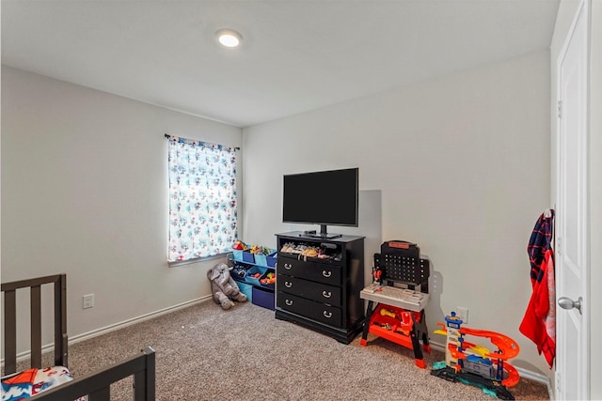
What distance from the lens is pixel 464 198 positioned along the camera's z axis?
7.75 feet

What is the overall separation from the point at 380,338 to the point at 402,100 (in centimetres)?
226

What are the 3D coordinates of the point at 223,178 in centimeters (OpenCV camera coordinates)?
(-106, -30, 387)

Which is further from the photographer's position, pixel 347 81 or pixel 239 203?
pixel 239 203

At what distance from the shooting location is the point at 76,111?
2.62 m

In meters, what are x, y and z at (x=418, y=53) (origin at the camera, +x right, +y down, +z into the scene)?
(0.87, -1.10, 2.10)

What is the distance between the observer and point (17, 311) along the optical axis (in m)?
2.30

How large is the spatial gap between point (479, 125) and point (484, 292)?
135cm

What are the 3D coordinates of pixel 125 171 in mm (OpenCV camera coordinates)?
(-1844, -306, 2965)

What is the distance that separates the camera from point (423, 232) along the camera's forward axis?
257cm

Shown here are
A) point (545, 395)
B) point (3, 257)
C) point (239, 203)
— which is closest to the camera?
point (545, 395)

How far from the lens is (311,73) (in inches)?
95.8

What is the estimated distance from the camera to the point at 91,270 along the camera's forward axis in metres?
2.72

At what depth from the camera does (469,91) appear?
2338mm

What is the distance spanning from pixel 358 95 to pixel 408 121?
23.7 inches

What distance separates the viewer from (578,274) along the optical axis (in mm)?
1119

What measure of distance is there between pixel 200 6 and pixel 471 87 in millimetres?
2116

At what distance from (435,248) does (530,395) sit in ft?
3.69

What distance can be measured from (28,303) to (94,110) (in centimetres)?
180

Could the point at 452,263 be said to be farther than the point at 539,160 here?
Yes

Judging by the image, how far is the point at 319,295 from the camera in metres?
2.78

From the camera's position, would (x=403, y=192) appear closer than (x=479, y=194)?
No

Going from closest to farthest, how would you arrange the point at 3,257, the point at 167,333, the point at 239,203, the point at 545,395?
1. the point at 545,395
2. the point at 3,257
3. the point at 167,333
4. the point at 239,203
